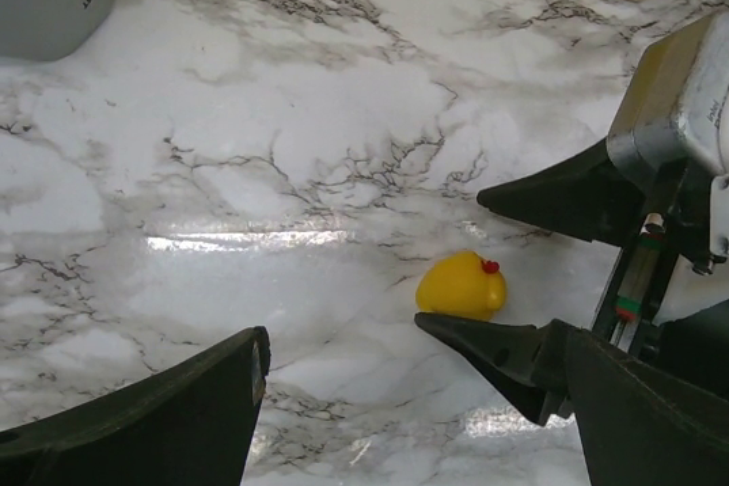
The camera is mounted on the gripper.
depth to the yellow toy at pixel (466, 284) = 10 inches.
